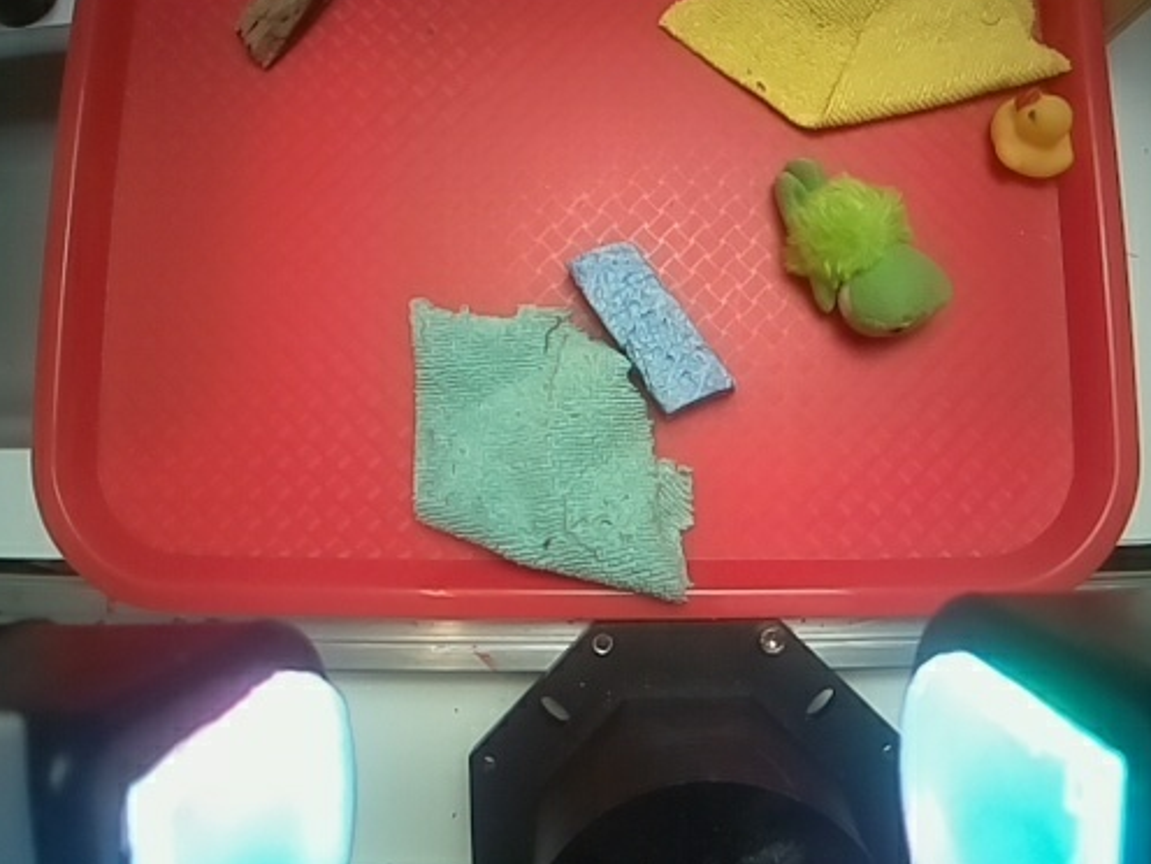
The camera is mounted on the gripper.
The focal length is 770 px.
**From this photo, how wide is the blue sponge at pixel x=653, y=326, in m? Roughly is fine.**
0.03 meters

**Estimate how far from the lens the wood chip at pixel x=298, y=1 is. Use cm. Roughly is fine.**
32 centimeters

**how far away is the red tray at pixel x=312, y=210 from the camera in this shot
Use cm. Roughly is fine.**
32 centimeters

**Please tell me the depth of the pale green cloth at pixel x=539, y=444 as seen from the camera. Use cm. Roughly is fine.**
29 centimeters

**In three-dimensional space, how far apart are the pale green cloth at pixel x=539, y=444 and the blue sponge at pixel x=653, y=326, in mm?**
63 millimeters

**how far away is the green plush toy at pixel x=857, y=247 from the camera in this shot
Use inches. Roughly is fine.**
11 inches

